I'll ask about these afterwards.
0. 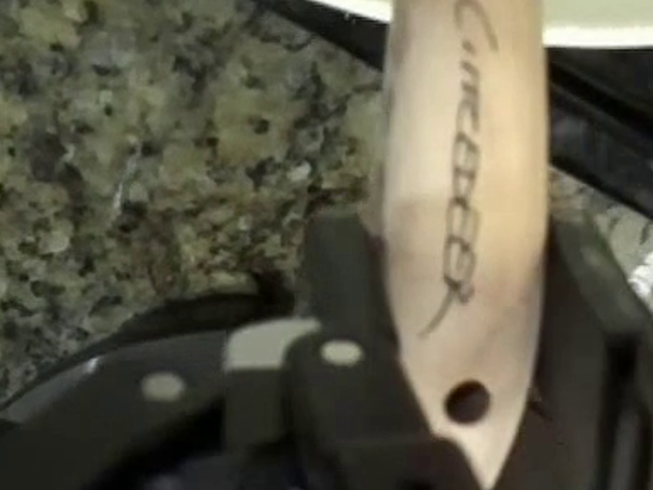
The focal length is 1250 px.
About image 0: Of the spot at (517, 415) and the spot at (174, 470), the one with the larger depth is the spot at (517, 415).
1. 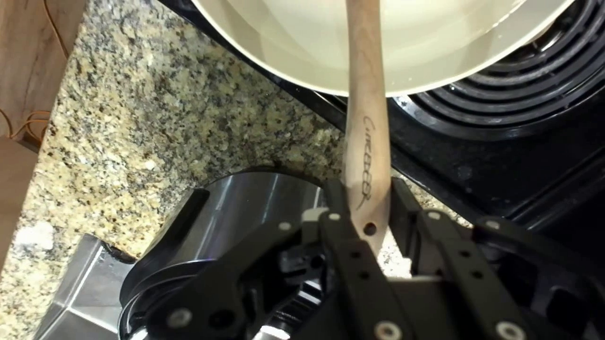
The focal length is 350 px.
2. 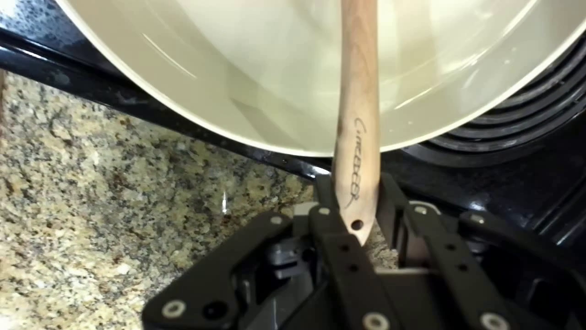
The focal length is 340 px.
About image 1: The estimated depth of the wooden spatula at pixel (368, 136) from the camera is 0.162 meters.
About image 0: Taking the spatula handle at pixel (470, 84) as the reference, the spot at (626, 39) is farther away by 0.072 meters.
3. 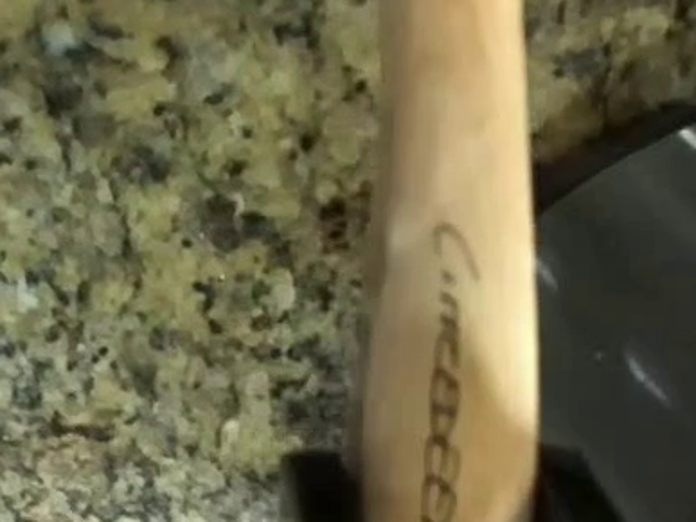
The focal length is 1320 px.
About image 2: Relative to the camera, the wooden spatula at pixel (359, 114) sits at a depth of 0.161 meters.
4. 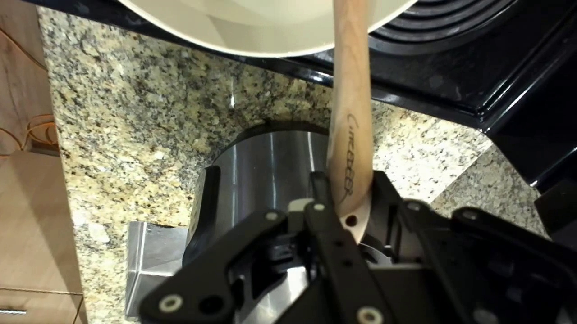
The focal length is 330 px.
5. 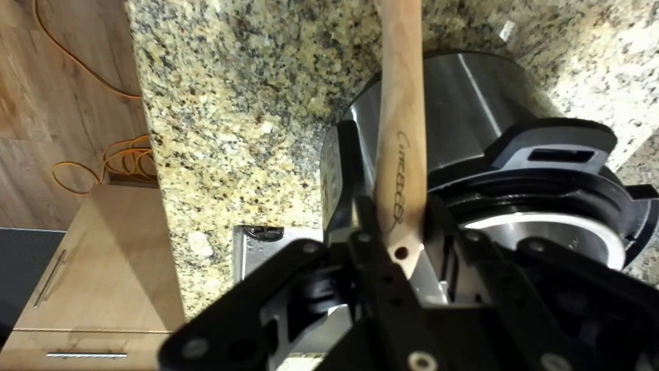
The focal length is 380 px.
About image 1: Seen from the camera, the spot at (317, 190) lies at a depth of 0.387 meters.
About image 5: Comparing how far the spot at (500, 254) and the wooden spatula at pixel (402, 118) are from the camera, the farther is the wooden spatula at pixel (402, 118).
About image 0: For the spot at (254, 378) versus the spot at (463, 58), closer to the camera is the spot at (254, 378).
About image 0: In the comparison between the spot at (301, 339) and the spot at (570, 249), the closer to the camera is the spot at (301, 339).
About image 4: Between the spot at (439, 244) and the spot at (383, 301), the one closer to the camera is the spot at (383, 301).
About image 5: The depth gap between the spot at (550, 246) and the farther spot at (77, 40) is 1.075 meters.
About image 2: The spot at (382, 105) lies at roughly 0.231 meters from the camera.
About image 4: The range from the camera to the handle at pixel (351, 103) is 0.162 meters.
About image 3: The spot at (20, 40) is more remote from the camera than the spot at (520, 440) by 0.162 meters.
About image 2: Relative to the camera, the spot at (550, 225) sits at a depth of 0.320 meters.
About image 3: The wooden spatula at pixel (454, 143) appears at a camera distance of 0.167 meters.
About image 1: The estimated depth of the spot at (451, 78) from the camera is 0.240 meters.
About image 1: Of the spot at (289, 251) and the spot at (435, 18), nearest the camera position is the spot at (289, 251).
